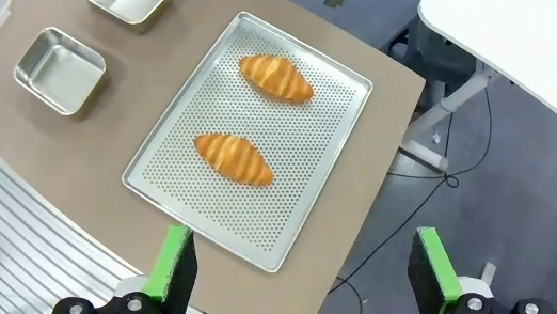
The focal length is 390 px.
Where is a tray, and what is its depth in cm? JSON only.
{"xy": [185, 182], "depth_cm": 63.4}
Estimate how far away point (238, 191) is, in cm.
64.7
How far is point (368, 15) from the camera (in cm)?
193.1
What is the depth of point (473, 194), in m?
1.70
